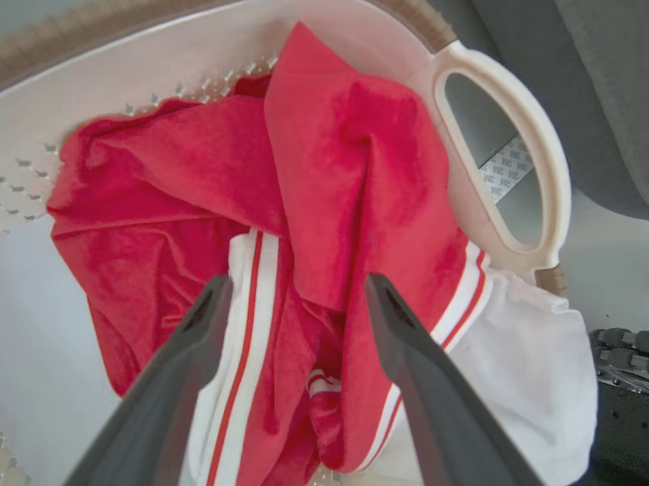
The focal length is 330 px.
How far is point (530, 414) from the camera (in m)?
0.14
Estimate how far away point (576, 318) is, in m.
0.14
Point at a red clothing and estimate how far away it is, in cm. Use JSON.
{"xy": [305, 160], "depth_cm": 12.2}
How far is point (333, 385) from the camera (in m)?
0.15
